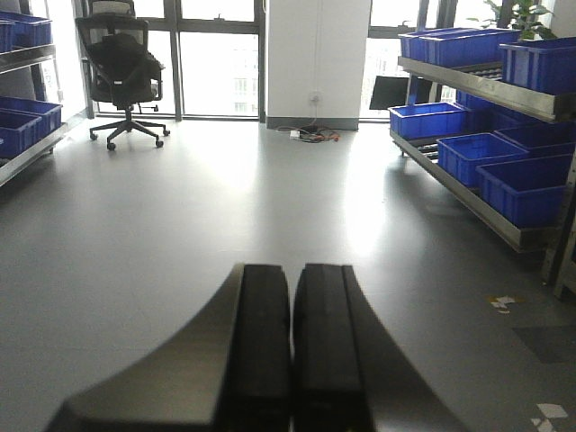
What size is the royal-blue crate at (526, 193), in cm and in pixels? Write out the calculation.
Physical size ≈ 33.0 cm
Endpoints: (483, 198), (563, 189)
Size in the image = √((563 − 483)² + (198 − 189)²) = 81 px
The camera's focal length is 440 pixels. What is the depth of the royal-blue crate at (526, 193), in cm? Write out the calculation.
Distance = focal length × physical size ÷ size in the image = 440 × 33.0 ÷ 81 = 179.3 cm
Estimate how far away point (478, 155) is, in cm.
259.5
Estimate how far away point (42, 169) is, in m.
3.000
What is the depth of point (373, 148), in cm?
369.3
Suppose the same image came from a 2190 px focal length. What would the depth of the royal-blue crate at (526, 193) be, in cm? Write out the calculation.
Distance = focal length × physical size ÷ size in the image = 2190 × 33.0 ÷ 81 = 892.2 cm
